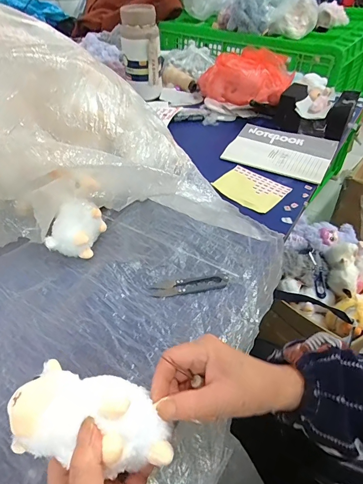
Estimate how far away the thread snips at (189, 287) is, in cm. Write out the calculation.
Edge pixels: (151, 291), (228, 281)
Actual size ≈ 10.2 cm
Size in pixels = √((228 - 151)² + (291 - 281)²) = 78 px
Focal length ≈ 330 px
Distance from the camera = focal length · actual size / size in pixels = 330 · 10.2 / 78 = 43.2 cm
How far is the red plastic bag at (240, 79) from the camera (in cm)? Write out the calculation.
Edge pixels: (199, 77), (294, 77)
Actual size ≈ 23.7 cm
Size in pixels = 294 - 199 = 95 px
Distance from the camera = focal length · actual size / size in pixels = 330 · 23.7 / 95 = 82.3 cm
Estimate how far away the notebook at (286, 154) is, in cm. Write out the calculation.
Edge pixels: (232, 140), (329, 165)
Actual size ≈ 21.0 cm
Size in pixels = √((329 - 232)² + (165 - 140)²) = 100 px
Distance from the camera = focal length · actual size / size in pixels = 330 · 21.0 / 100 = 69.3 cm
